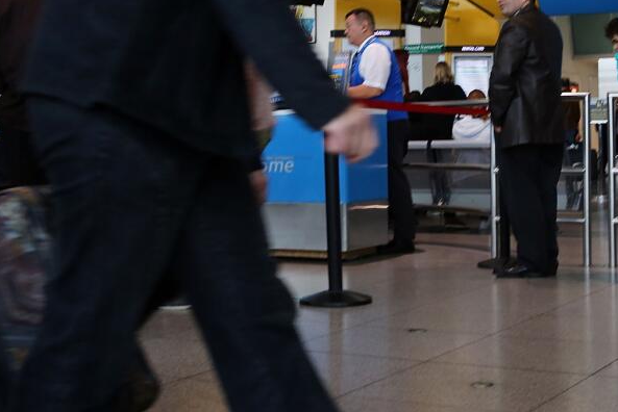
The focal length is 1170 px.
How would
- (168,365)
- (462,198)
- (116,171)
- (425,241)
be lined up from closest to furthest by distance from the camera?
(116,171)
(168,365)
(425,241)
(462,198)

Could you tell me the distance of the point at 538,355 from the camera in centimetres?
424

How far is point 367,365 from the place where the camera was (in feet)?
13.4

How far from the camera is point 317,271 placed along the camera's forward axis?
721 centimetres

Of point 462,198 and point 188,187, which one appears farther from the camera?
point 462,198

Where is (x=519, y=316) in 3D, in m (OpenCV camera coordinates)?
(0.94, 0.49, 5.19)

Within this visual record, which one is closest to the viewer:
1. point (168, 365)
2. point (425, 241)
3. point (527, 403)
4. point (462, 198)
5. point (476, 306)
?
point (527, 403)

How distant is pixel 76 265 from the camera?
1751 mm

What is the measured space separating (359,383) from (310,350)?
0.62 m

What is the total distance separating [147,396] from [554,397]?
1521 millimetres

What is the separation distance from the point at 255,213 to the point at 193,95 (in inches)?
9.9

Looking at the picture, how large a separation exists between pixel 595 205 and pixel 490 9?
2.64m

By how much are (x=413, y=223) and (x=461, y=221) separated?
9.26 feet

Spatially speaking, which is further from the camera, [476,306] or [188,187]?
[476,306]

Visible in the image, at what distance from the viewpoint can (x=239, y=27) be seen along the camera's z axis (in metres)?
1.64

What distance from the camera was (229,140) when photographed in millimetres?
1786

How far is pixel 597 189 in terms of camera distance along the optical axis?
54.1 ft

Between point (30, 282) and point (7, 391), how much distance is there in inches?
7.5

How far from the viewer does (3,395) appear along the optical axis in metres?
2.10

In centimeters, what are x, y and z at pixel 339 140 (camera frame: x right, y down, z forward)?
(4, -9, 162)

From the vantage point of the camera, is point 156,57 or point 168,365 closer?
point 156,57

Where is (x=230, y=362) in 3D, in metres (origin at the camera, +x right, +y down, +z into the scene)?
(-0.12, 0.24, 1.83)

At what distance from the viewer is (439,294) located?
19.6ft
